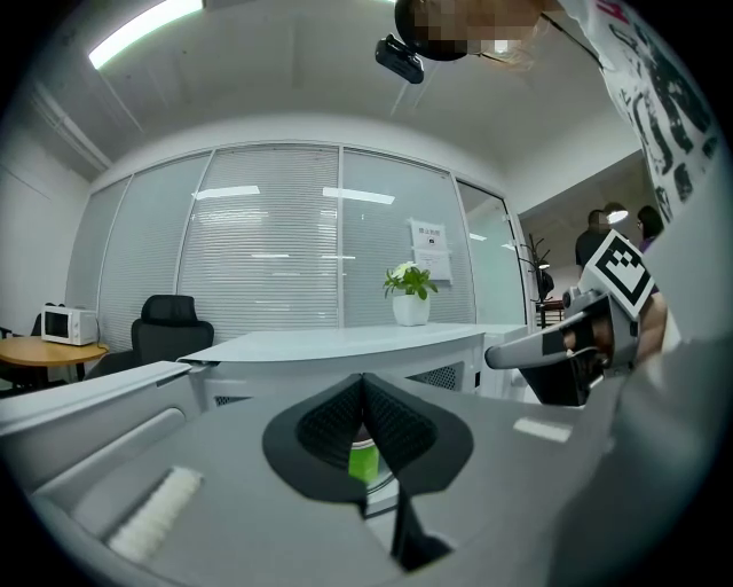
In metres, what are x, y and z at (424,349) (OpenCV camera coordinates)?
(0.067, 0.066, 0.182)

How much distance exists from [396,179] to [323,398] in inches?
62.05

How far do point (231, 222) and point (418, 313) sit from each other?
47.85 inches

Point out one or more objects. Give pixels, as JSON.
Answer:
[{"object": "green cup", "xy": [362, 461]}]

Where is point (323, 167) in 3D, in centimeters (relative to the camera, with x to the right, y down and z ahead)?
(-31.1, -92.4, 112.0)

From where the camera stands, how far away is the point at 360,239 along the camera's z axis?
1114mm

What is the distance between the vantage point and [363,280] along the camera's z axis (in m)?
1.081

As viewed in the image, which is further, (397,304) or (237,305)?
(237,305)

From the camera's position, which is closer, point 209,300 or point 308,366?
point 308,366

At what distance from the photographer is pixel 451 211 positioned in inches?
54.65

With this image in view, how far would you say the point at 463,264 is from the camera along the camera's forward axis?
1.326 meters

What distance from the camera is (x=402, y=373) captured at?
17.1 cm

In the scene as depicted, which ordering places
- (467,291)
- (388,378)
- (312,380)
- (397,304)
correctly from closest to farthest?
(388,378) < (312,380) < (397,304) < (467,291)

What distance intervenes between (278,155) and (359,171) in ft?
2.111

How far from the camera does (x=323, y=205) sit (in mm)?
1079

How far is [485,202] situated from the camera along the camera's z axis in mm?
1640

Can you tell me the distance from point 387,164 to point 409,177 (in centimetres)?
21.7

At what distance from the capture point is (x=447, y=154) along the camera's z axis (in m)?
1.519
